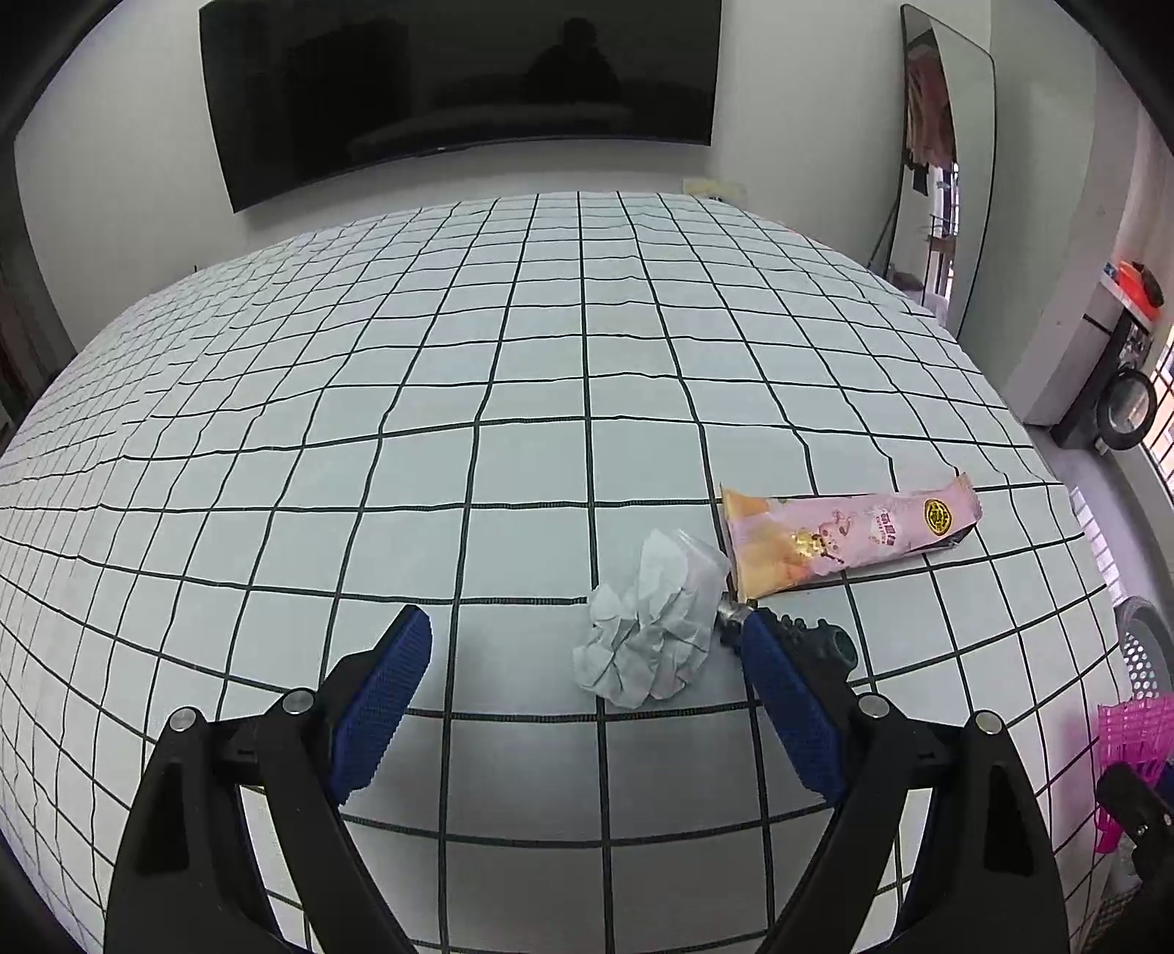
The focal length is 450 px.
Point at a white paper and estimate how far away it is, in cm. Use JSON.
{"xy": [646, 647], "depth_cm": 11.6}
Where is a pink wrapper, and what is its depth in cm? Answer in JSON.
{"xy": [789, 544], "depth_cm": 14.0}
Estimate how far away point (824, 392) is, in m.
0.212
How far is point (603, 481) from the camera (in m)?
0.172
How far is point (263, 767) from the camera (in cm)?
4.8
